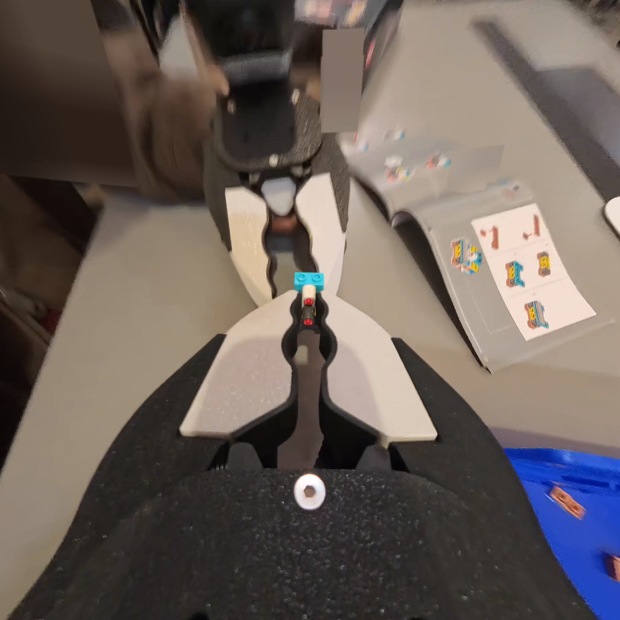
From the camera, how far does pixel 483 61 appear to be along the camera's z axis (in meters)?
0.420

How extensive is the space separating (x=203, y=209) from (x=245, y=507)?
1.030ft

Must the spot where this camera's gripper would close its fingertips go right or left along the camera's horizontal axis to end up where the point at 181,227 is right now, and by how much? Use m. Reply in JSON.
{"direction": "left", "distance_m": 0.143}

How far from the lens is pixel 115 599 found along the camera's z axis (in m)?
0.038

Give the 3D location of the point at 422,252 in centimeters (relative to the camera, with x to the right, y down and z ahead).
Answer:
(11.5, -5.9, 26.6)

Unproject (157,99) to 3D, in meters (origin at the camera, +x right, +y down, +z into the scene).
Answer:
(-0.141, -0.195, 0.241)

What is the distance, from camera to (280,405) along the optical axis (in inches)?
2.77

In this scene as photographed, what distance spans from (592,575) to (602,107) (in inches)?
21.14

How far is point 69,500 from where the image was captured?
0.183 m

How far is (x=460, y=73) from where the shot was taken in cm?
40.7

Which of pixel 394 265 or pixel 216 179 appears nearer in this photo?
pixel 216 179

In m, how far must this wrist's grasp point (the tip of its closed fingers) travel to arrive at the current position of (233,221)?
0.079

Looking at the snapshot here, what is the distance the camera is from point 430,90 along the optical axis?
39.0 centimetres

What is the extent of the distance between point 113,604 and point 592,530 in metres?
0.261

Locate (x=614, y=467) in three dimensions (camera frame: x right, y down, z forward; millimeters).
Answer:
(112, 58, 96)

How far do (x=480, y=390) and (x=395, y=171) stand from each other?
238 millimetres

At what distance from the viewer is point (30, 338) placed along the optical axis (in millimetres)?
229

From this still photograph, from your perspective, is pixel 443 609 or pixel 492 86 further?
pixel 492 86

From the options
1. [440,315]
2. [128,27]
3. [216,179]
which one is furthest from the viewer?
[128,27]

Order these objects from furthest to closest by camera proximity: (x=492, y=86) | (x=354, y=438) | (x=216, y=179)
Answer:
(x=492, y=86) → (x=216, y=179) → (x=354, y=438)

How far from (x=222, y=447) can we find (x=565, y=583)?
0.219 ft

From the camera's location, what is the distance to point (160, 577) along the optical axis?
4.0cm

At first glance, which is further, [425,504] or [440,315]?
[440,315]

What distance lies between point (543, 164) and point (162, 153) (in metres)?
0.432

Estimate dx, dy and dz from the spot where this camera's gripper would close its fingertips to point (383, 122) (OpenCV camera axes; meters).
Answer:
(0.101, -0.249, 0.212)

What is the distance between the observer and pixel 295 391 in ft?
0.247

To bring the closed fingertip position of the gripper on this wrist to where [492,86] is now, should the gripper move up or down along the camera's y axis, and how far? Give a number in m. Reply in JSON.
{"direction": "up", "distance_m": 0.326}
